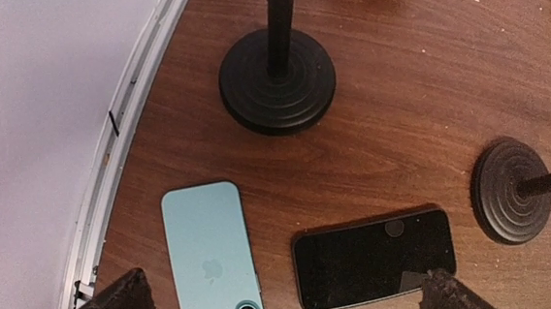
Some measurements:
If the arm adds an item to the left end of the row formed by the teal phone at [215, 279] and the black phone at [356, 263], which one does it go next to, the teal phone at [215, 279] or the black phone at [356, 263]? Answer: the teal phone
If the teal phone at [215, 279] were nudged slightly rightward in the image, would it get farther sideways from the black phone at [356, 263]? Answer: no
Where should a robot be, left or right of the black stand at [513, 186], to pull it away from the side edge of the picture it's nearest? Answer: left
